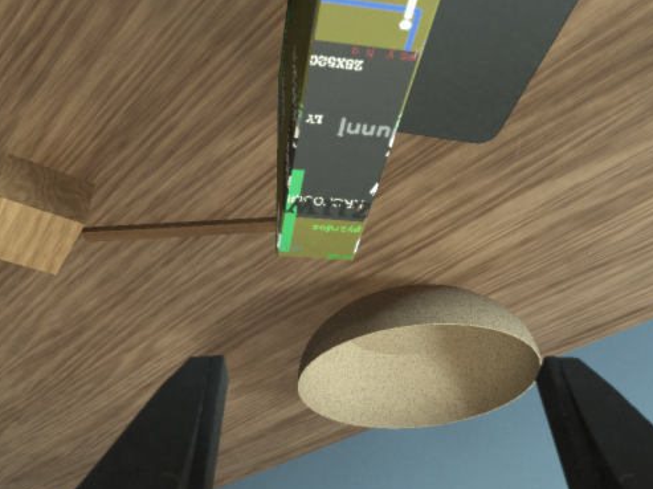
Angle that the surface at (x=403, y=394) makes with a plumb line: 32 degrees
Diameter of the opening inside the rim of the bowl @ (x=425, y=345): 15.8 cm
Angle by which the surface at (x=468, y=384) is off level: 62 degrees
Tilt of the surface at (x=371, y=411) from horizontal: 79 degrees
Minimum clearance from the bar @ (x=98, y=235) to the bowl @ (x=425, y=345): 5.4 cm
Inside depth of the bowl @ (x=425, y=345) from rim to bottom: 4.7 cm
